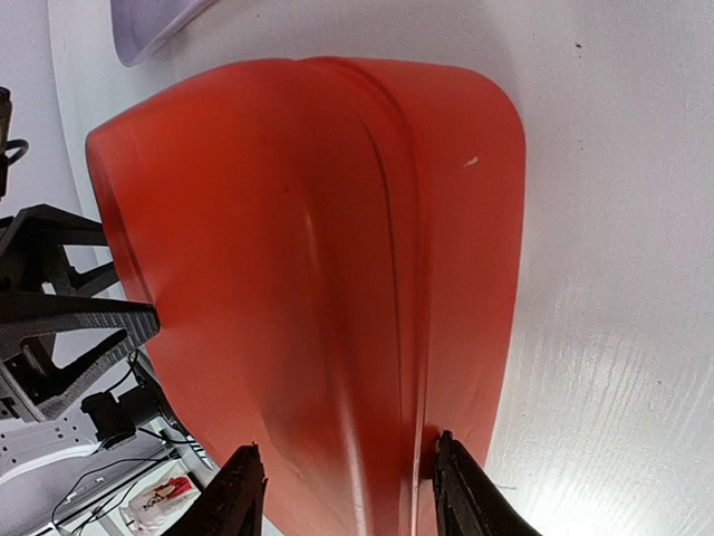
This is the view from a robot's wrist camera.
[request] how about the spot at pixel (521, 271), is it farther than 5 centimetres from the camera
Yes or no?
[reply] yes
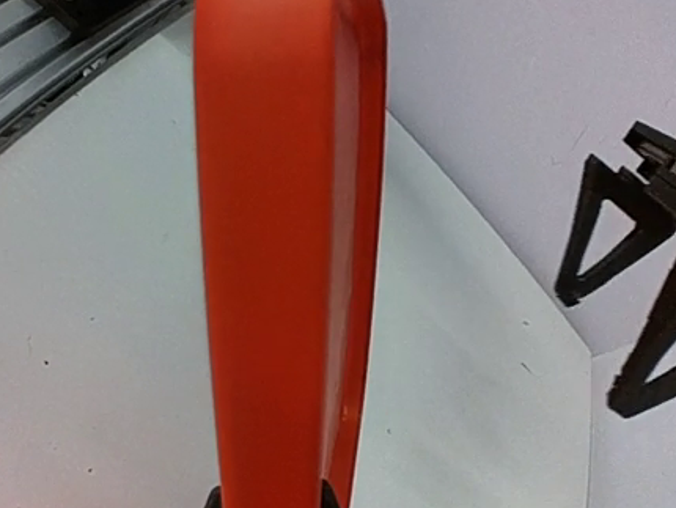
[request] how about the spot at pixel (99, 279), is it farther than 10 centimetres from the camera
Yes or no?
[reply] yes
